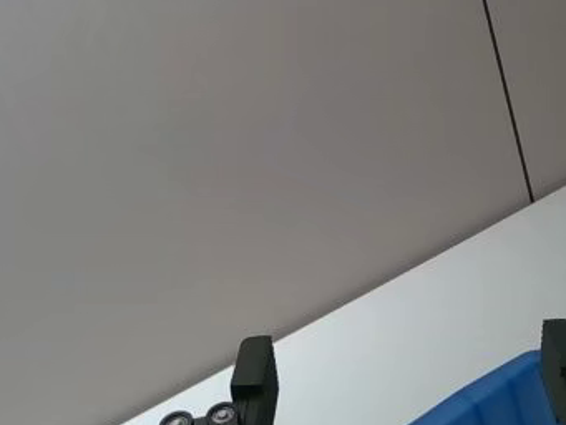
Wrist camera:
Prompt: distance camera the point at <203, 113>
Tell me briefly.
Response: 497 millimeters from the camera.

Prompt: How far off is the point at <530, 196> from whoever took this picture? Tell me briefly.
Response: About 619 millimeters.

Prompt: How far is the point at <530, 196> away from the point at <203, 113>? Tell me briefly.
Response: ~330 millimeters

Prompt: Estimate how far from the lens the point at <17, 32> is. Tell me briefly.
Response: Looks like 445 millimeters.

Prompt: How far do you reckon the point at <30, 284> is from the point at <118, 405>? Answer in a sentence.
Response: My estimate is 118 millimeters.

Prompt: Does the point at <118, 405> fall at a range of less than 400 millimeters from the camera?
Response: No.

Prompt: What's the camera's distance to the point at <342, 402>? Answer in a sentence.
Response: It's 468 millimeters away.

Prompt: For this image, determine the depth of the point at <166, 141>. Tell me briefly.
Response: 494 millimeters.

